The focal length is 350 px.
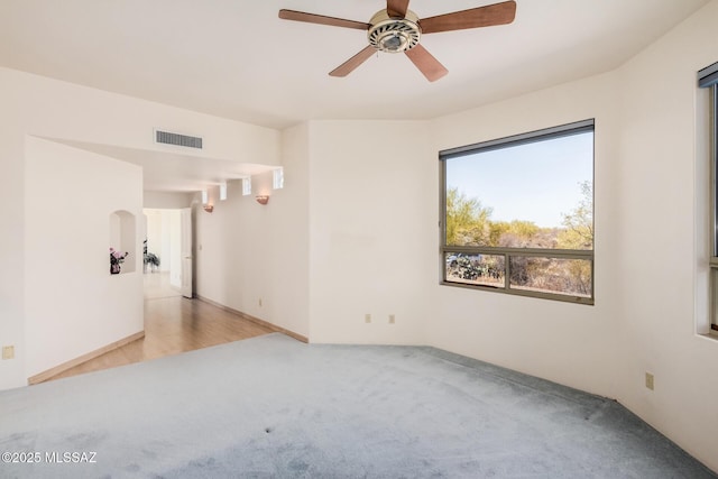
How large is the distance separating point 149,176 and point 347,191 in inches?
128

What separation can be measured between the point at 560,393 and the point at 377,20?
10.8 ft

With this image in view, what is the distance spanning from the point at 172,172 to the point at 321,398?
3929 mm

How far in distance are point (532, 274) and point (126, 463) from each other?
3626mm

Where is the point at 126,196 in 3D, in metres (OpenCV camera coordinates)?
(-3.04, -0.56, 4.60)

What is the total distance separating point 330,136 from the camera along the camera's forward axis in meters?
4.53

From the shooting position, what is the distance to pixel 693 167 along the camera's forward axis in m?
2.30

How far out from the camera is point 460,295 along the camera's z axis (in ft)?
13.4

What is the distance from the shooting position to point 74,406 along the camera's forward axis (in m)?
2.86

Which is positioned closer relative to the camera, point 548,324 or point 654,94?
point 654,94

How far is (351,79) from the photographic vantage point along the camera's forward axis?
326cm

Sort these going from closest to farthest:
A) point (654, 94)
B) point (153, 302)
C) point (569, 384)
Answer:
point (654, 94) < point (569, 384) < point (153, 302)

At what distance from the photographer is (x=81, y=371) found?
3.63 meters

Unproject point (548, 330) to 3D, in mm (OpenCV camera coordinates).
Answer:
(1823, 876, 3395)

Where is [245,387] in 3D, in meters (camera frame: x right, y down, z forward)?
(-1.05, 1.36, 3.24)

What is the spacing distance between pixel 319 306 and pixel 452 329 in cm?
169

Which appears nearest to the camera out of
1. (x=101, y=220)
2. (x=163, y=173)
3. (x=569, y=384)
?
(x=569, y=384)

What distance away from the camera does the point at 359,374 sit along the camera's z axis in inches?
140

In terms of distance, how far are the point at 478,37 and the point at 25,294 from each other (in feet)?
14.7

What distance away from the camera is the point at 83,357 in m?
3.91

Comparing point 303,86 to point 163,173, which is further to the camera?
point 163,173

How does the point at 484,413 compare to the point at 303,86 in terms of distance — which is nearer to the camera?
the point at 484,413

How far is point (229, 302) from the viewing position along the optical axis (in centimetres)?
647
